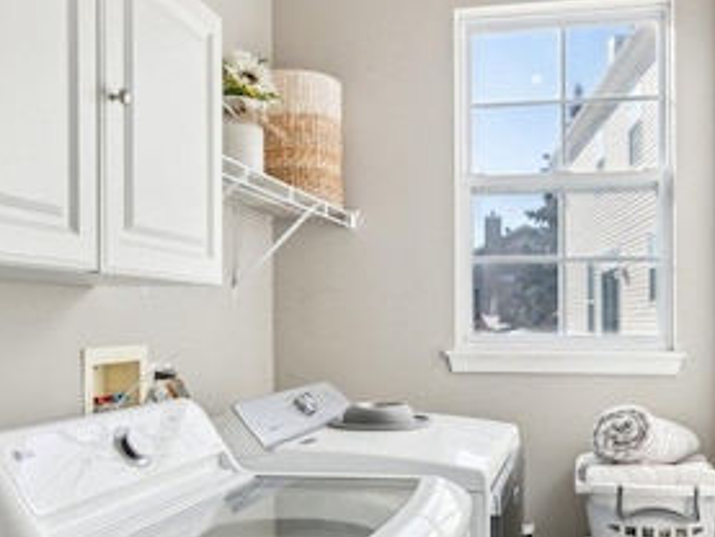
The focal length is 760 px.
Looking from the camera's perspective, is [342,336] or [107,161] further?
[342,336]

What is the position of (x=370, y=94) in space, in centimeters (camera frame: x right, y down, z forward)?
(7, -64, 293)

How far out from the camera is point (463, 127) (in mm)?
2861

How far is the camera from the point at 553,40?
9.37ft

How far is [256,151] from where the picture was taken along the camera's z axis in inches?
88.5

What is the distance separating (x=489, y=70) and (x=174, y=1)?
151cm

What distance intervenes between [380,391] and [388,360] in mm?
119

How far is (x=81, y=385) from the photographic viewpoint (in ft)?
6.15

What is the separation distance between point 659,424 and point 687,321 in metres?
0.43

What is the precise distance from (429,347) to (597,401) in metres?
0.63

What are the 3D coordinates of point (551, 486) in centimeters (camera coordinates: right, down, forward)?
(69, 78, 258)

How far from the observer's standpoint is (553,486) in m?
2.58

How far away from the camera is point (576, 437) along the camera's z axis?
101 inches

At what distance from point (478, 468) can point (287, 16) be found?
203 centimetres

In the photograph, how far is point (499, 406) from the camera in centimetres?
266

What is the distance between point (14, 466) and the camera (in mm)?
1141

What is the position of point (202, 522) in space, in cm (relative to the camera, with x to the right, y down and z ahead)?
(-26, 44, 131)

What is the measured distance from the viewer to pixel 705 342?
2508mm

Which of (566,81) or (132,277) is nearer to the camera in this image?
(132,277)

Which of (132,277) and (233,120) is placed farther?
(233,120)

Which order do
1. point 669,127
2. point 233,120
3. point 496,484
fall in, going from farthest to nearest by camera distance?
point 669,127, point 233,120, point 496,484

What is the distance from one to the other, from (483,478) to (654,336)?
125cm

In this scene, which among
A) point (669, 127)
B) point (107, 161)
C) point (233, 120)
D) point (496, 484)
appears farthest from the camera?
point (669, 127)
